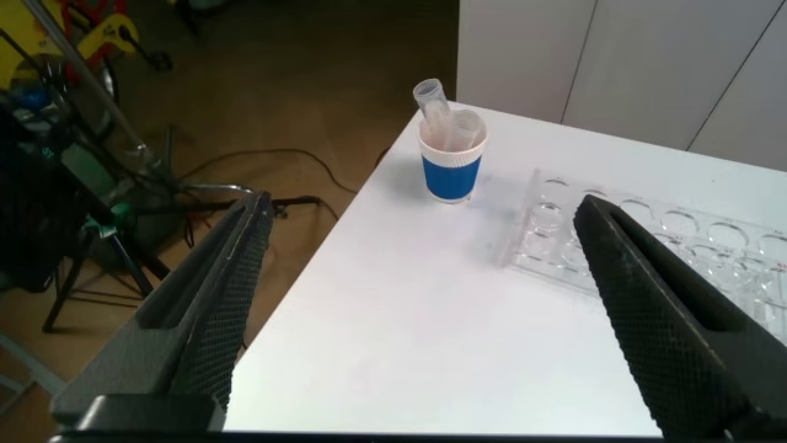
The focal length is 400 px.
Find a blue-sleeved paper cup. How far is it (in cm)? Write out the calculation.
Pixel: (449, 166)
Edge pixels: (423, 162), (479, 163)
Size in the image = sqrt((479 - 423)**2 + (163 - 162)**2) = 56 px
Physical size ~ 6.2 cm
Distance from the camera = focal length * physical size / size in the image = 400 * 6.2 / 56 = 44.3 cm
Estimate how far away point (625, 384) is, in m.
0.344
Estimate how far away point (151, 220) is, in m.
1.380
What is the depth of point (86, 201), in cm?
74.3
